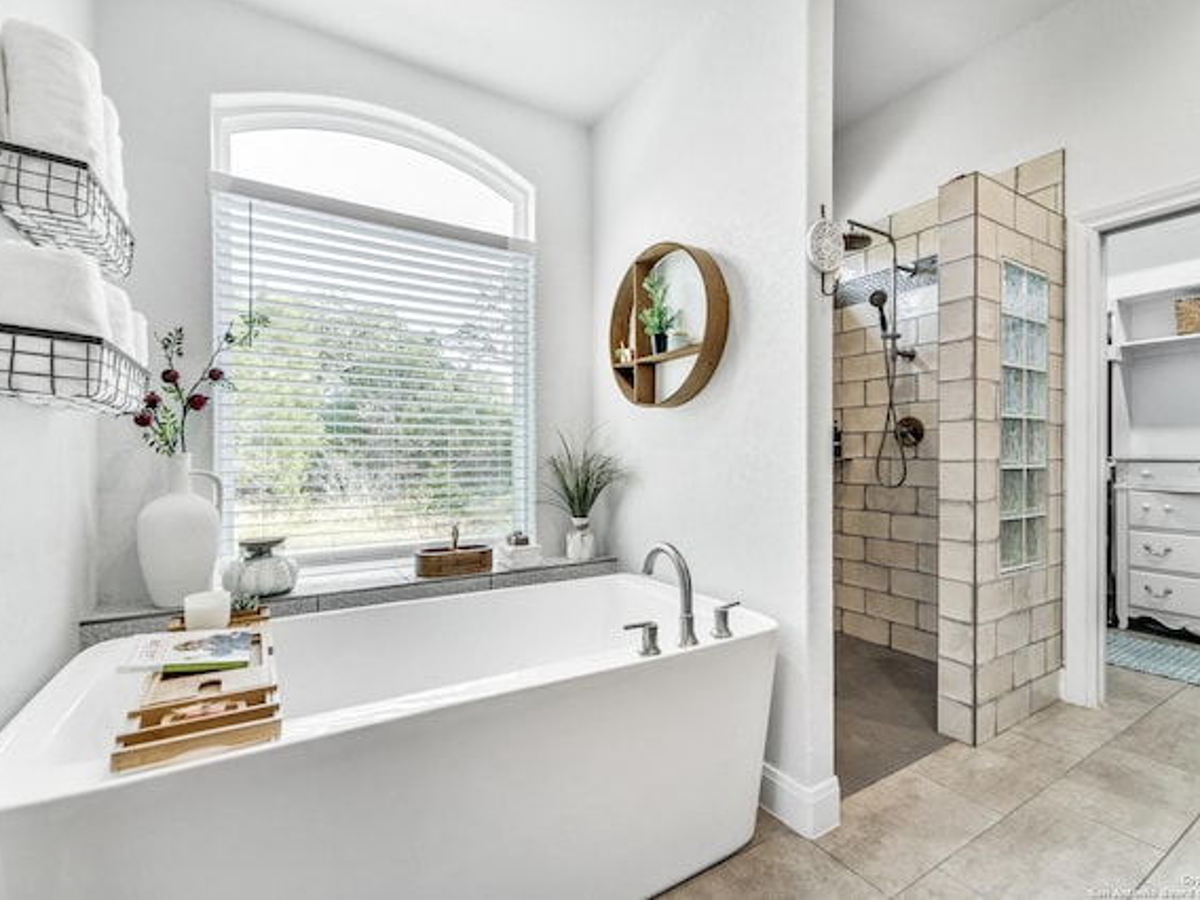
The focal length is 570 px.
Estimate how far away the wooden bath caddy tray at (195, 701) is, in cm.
106.2
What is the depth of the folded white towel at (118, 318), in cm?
133.6
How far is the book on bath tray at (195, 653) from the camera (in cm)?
143.7
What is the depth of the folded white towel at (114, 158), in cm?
135.9
